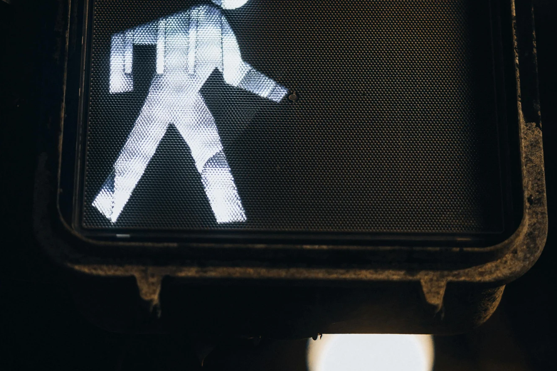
What is the distance between the camera and the rusted metal frame? Answer: about 87.5 cm
Tell me the distance between the camera and the led display panel. Answer: about 91.4 cm
49 cm — is the signal light housing closer than that to the camera? Write 1 for yes and 0 for no. Answer: 0
So is the weathered metal casing further from the camera than 130 cm, would you say? Write 1 for yes and 0 for no. Answer: 0
